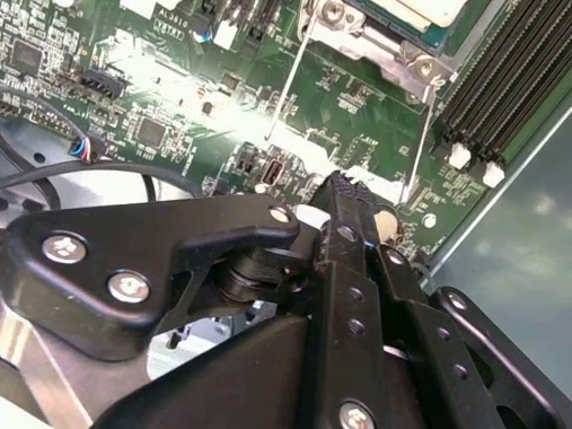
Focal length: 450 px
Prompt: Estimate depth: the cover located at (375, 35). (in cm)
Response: About 18.5 centimetres.

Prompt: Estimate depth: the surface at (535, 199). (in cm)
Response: About 19.7 centimetres.

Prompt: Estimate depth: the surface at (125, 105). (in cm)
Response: About 21.0 centimetres.

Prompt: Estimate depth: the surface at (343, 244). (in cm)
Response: About 11.7 centimetres.

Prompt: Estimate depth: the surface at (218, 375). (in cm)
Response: About 6.6 centimetres.

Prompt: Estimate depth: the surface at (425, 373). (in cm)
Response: About 8.2 centimetres.

